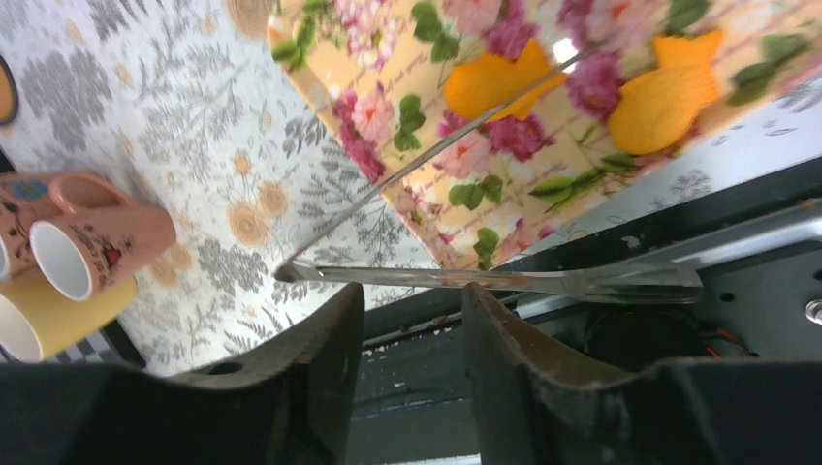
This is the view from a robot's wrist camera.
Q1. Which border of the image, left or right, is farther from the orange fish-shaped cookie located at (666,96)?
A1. left

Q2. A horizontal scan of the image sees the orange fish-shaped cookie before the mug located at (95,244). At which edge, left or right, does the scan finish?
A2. left

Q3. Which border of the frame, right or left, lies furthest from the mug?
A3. right

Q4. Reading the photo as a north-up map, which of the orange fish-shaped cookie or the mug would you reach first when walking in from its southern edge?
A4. the mug

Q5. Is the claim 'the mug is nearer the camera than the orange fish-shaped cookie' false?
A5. yes

